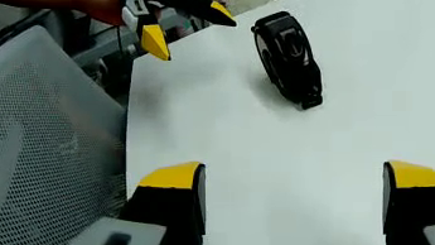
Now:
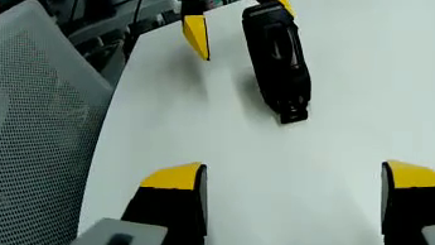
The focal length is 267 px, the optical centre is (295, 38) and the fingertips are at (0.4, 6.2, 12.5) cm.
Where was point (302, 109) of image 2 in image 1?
[318, 95]
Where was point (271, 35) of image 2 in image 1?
[288, 39]
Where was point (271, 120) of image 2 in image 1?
[292, 108]
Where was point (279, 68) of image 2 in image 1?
[294, 66]
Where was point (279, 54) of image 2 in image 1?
[297, 52]
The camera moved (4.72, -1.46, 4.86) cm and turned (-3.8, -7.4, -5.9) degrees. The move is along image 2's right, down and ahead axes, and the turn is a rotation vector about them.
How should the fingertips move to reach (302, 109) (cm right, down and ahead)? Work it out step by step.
Same point in image 1: (318, 95)
Lens distortion: small
With the camera's turn undone = (318, 95) rotated by (3.8, 7.4, 5.9) degrees = (348, 81)
Parallax in x = 348 - 302 = 46 px
Pixels from centre = 348 - 295 = 53 px
Depth = (focal length * move right - pixels from centre * move ahead) / parallax = (267 * 4.72 - 53 * 4.86) / 46 = (1260.24 - 257.58) / 46 = 1002.66 / 46 = 21.8 cm
Right of the camera = (x - centre x) * depth / focal length = (302 - 295) * 21.8 / 267 = 0.6 cm
Down from the camera = (y - centre y) * depth / focal length = (109 - 38) * 21.8 / 267 = 5.8 cm
Offset = (right, down, depth) - fingertips = (0.6, 5.8, 21.8) - (0.4, 6.2, 12.5) = (0.2, -0.4, 9.3) cm
Is that point where the fingertips would close? no
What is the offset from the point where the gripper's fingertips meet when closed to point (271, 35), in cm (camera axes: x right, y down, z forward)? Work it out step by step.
Same point in image 1: (288, 39)
Lens distortion: small
With the camera's turn undone = (288, 39) rotated by (3.8, 7.4, 5.9) degrees = (323, 22)
Parallax in x = 323 - 271 = 52 px
Pixels from centre = 323 - 295 = 28 px
Depth = (focal length * move right - pixels from centre * move ahead) / parallax = (267 * 4.72 - 28 * 4.86) / 52 = (1260.24 - 136.08) / 52 = 1124.16 / 52 = 21.6 cm
Right of the camera = (x - centre x) * depth / focal length = (271 - 295) * 21.6 / 267 = -1.9 cm
Down from the camera = (y - centre y) * depth / focal length = (35 - 38) * 21.6 / 267 = -0.2 cm
Offset = (right, down, depth) - fingertips = (-1.9, -0.2, 21.6) - (0.4, 6.2, 12.5) = (-2.3, -6.4, 9.1) cm
Is that point where the fingertips would close? no
